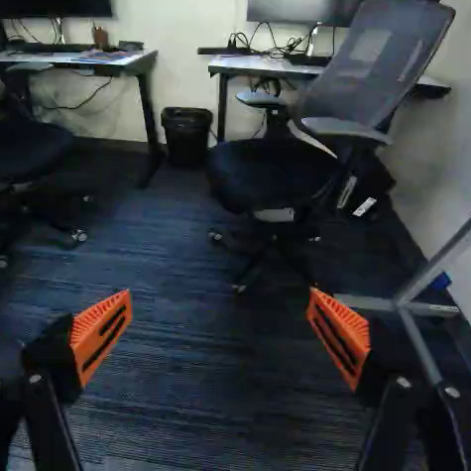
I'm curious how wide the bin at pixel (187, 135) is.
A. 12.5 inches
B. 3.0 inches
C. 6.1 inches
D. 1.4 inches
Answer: A
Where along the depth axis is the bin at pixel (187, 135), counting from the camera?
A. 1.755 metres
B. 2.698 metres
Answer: A
